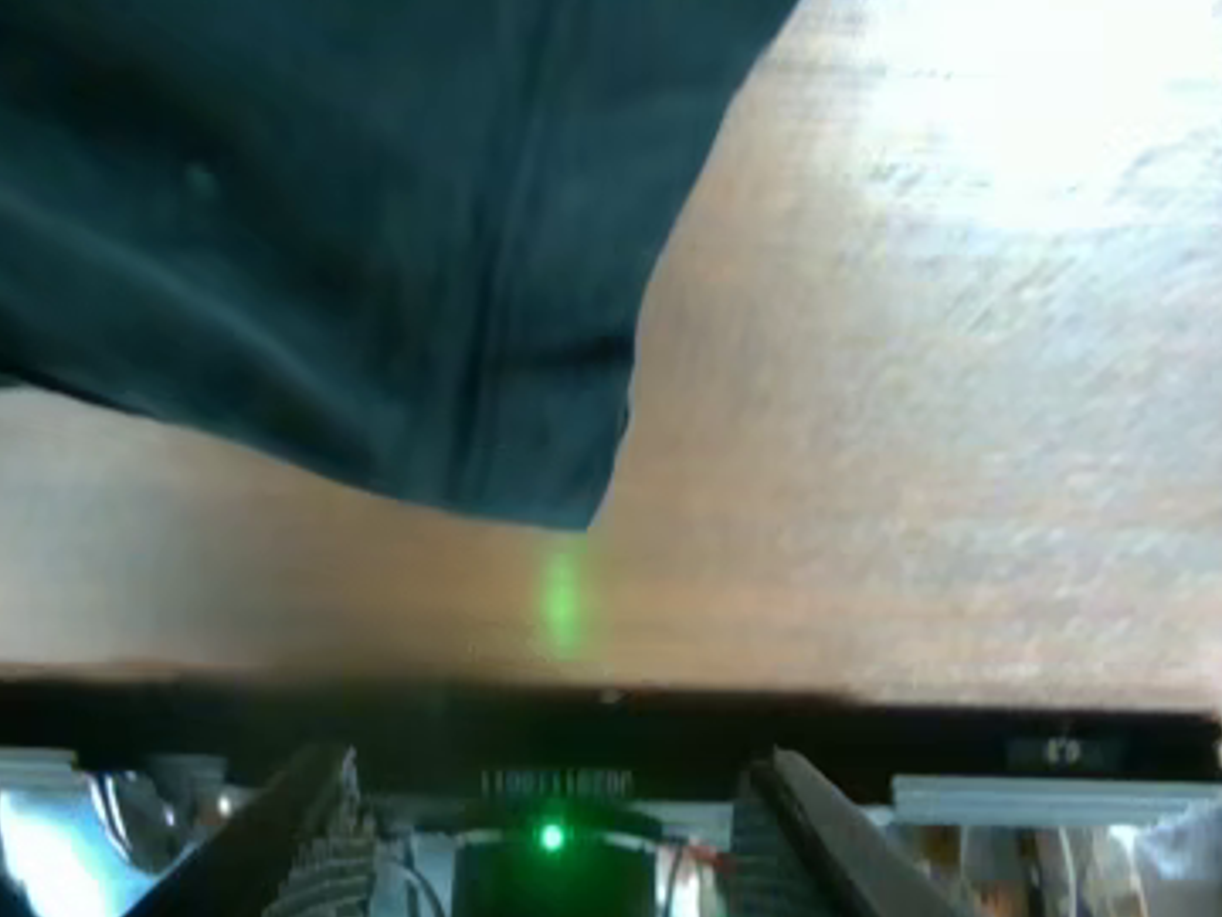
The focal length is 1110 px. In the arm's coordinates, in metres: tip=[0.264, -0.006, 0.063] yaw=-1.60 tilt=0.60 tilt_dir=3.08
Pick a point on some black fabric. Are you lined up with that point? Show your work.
Black fabric: pixel (171, 103)
Going straight down, the gripper lands at: (564, 155)
Error right in the image ~ -0.046 m
Error up in the image ~ 0.008 m
Image right, in the arm's axes = (cos(yaw), sin(yaw)) = (cos(-1.60), sin(-1.60)) = (-0.029, -1.000)
Image up, in the arm's axes = (-sin(yaw), cos(yaw)) = (1.000, -0.029)
Move = error right * image right + error up * image up = -0.046 * (-0.029, -1.000) + 0.008 * (1.000, -0.029) = (0.009, 0.046) m
Target = tip + move = (0.264, -0.006) + (0.009, 0.046) = (0.273, 0.040) m
Length of the move = sqrt(0.009**2 + 0.046**2) = 0.047 m
Lined up (within 0.02 m)? 0.047 >= 0.02, so no
